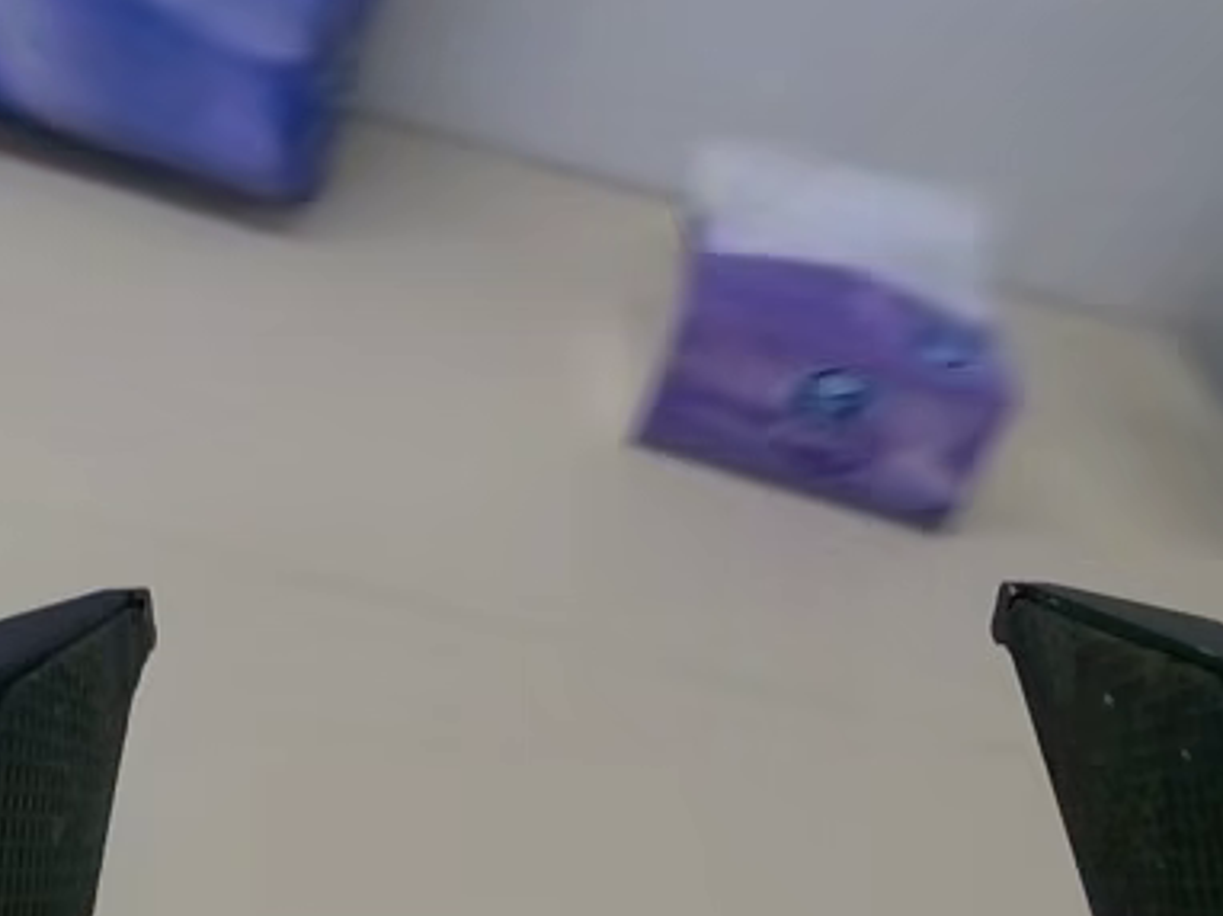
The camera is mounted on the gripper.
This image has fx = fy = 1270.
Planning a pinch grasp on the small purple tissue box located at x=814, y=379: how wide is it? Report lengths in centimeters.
It's about 8.2 centimeters across.
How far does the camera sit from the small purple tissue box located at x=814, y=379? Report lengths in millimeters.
429 millimeters, roughly.
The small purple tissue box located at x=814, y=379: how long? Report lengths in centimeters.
11.9 centimeters.
